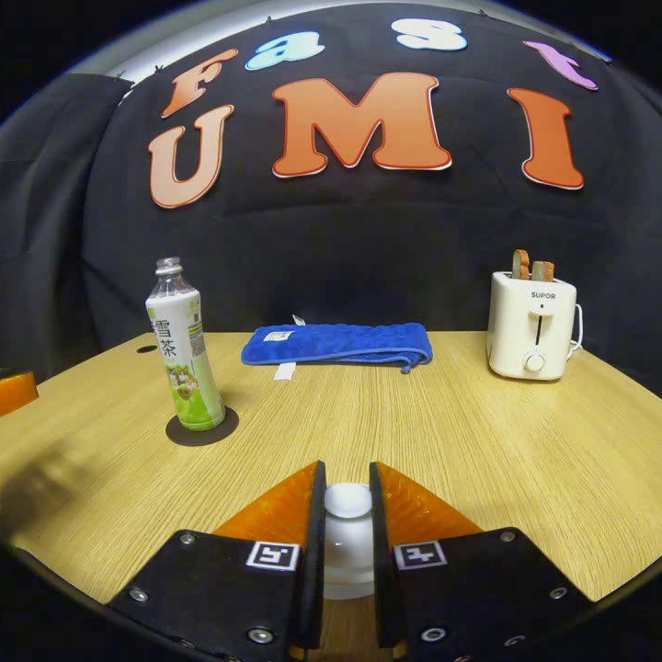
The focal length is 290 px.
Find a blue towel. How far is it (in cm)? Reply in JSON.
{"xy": [326, 343], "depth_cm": 52.6}
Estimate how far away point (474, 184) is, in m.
0.479
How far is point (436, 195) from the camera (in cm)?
50.8
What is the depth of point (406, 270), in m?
0.594
